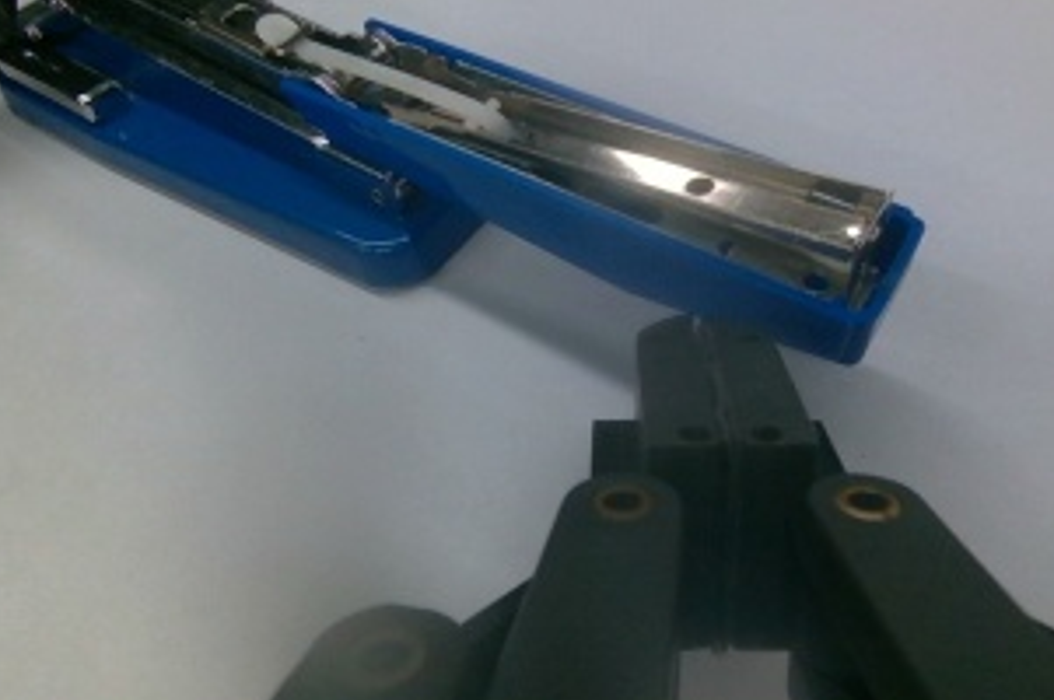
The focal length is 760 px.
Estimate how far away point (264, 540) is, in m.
0.121
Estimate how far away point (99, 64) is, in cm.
17.1
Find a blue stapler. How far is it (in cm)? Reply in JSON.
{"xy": [365, 141], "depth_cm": 13.9}
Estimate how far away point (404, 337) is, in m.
0.144
